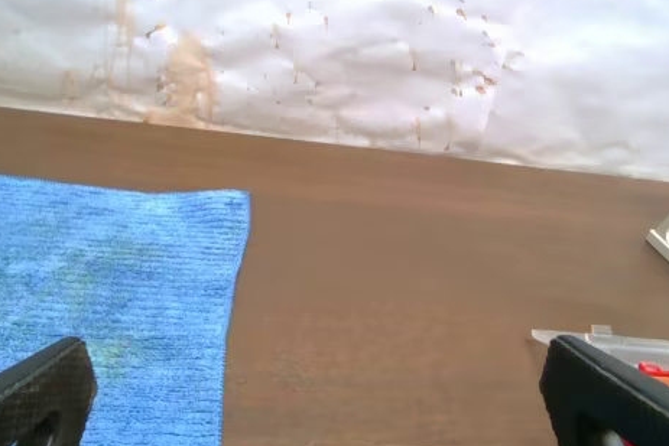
Relative to the jaws, the side-to-side position of the cloth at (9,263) is 9.4 inches left.
The z-distance from the camera to the cloth is 13.8 inches.
